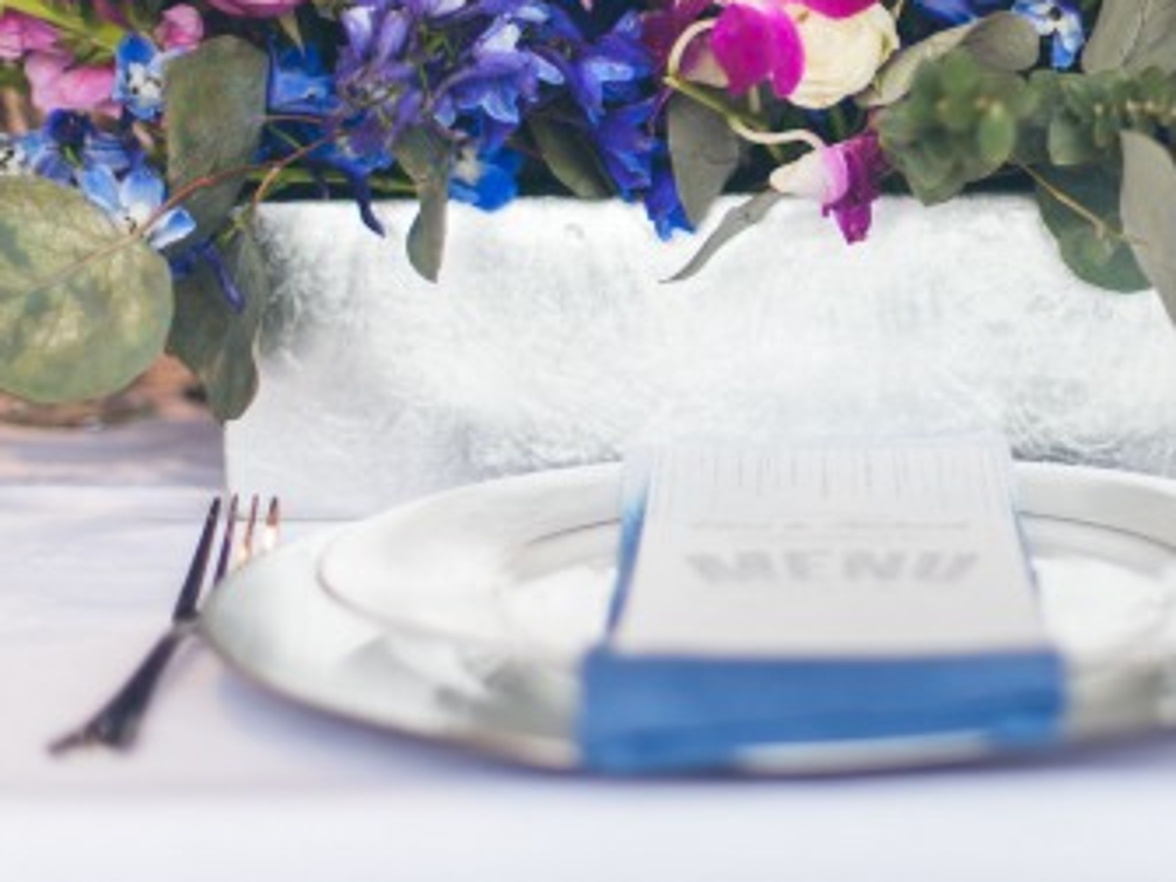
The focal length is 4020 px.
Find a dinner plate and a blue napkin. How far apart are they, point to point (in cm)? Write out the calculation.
Dinner plate: pixel (1107, 687), depth ≈ 97.7 cm
Blue napkin: pixel (799, 694), depth ≈ 94.0 cm
Gap in the image plane ≈ 7.4 cm
Depth gap = 97.7 - 94.0 = 3.7 cm
Total distance = √(gap in the image plane² + depth gap²) = √(7.4² + 3.7²) = 8.3 cm
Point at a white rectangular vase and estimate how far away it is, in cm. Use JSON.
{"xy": [869, 351], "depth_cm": 123.7}
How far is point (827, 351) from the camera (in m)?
1.24
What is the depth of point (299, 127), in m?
1.25
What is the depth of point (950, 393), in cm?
123.9
